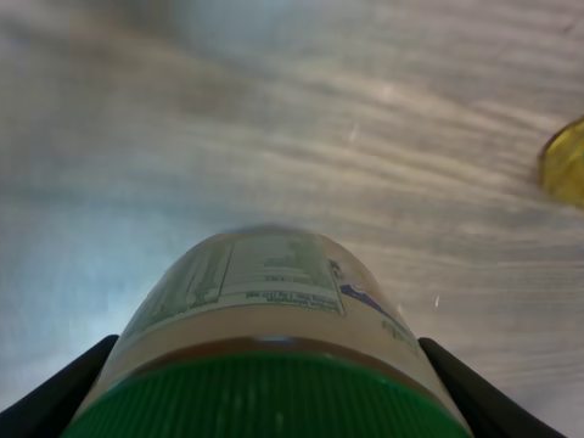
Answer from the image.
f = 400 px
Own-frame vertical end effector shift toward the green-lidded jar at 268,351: Up
